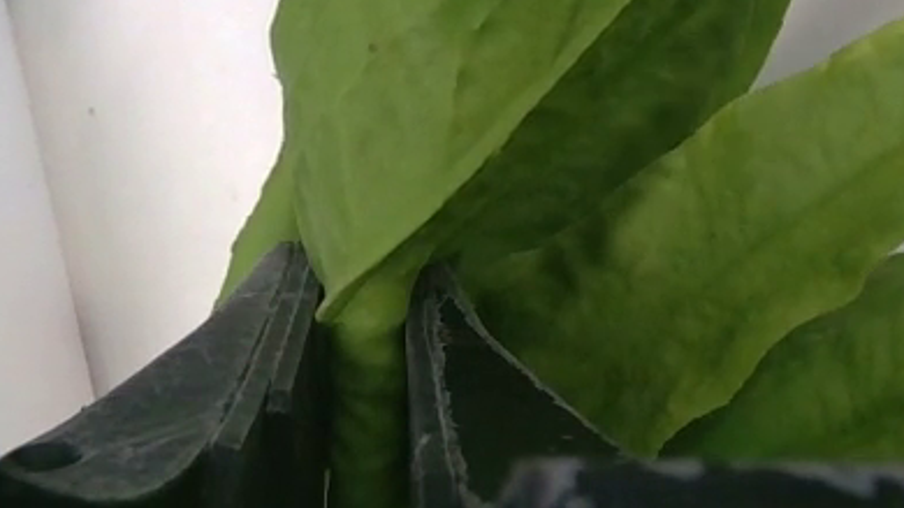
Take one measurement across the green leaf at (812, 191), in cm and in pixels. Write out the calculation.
Actual span ≈ 3.1 cm
Endpoints: (749, 95), (866, 274)
Span in the image = sqrt((866 - 749)^2 + (274 - 95)^2) = 214 px
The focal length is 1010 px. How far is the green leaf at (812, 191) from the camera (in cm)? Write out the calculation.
Depth = focal length * actual span / span in the image = 1010 * 3.1 / 214 = 14.6 cm
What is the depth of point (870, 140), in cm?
14.6
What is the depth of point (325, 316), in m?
0.11
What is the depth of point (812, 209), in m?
0.15
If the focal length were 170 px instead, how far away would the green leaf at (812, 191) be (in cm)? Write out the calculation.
Depth = focal length * actual span / span in the image = 170 * 3.1 / 214 = 2.5 cm
